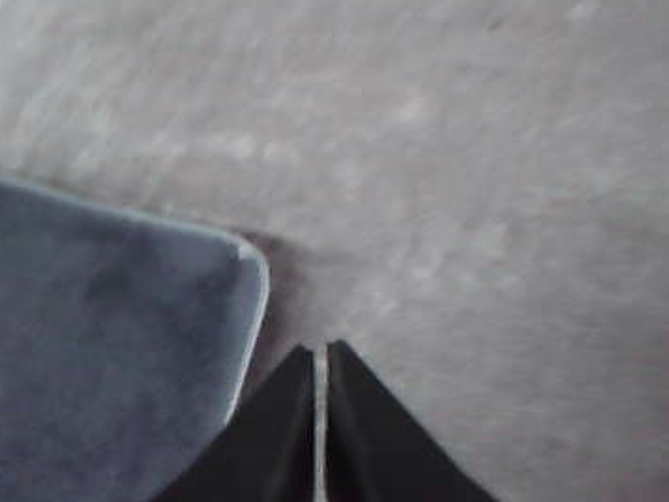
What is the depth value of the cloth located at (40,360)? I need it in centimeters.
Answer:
40.1 centimeters
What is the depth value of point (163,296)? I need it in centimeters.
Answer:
39.0 centimeters
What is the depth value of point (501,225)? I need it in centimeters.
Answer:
33.9 centimeters
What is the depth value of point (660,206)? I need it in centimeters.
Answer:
31.7 centimeters
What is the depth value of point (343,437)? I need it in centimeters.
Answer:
9.9 centimeters
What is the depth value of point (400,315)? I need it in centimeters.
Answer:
33.7 centimeters
